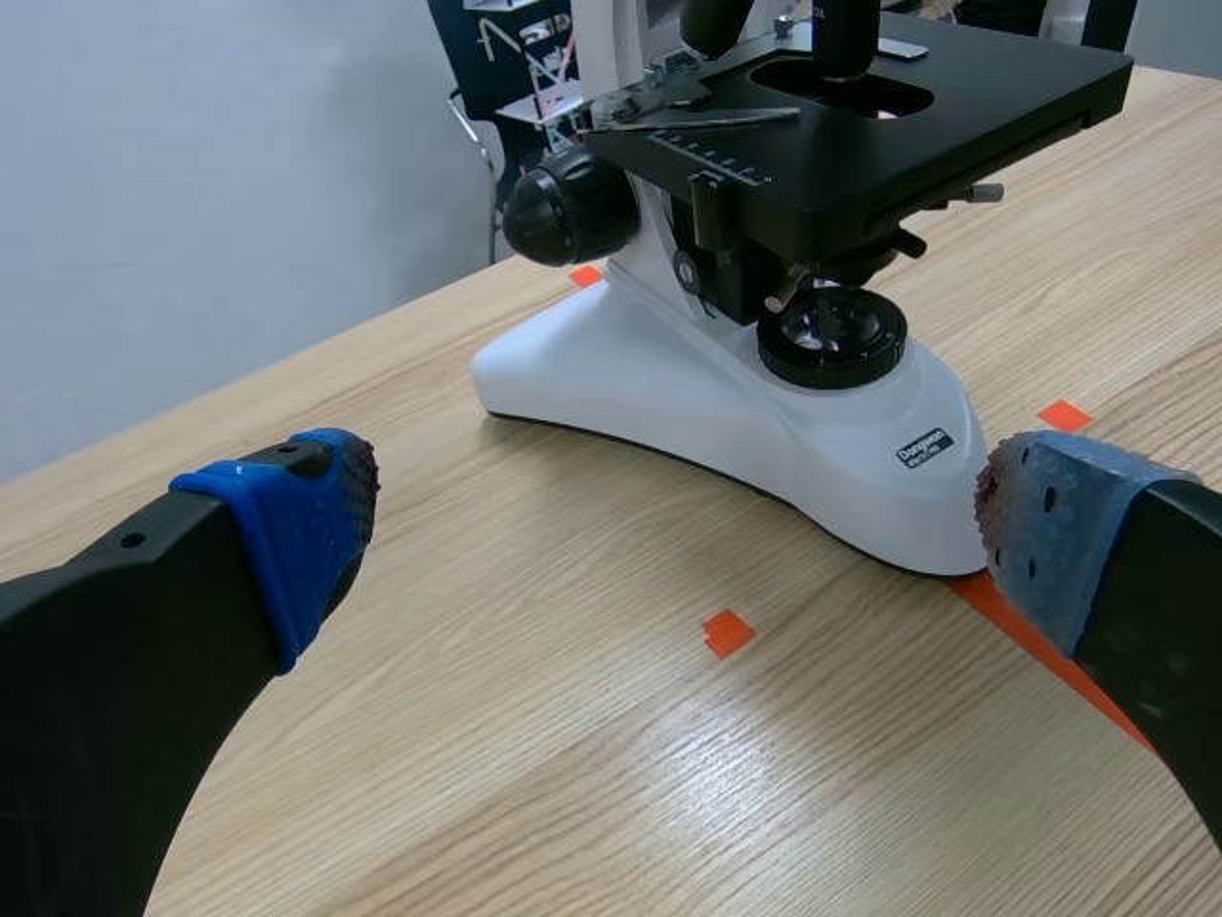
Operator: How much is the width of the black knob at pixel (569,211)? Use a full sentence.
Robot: The physical width of the black knob at pixel (569,211) comes out to 6.3 centimetres.
